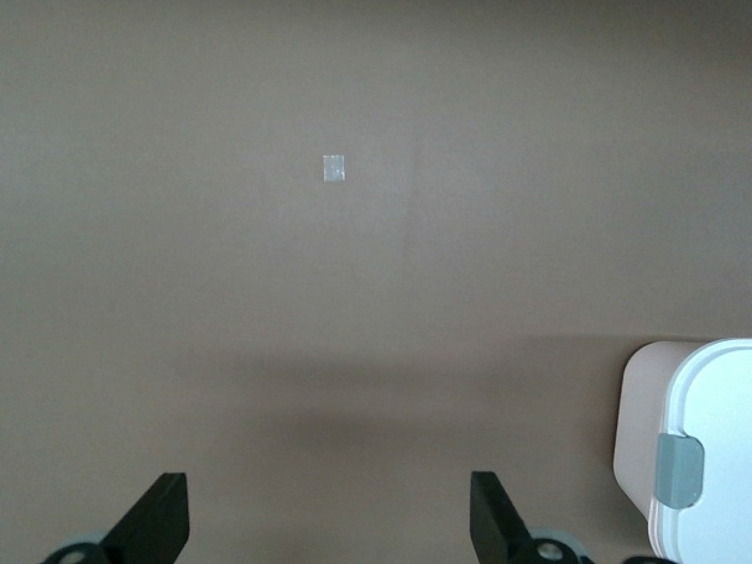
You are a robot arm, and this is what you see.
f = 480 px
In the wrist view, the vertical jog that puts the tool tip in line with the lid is 6.2 inches down.
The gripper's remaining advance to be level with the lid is 10.0 inches.
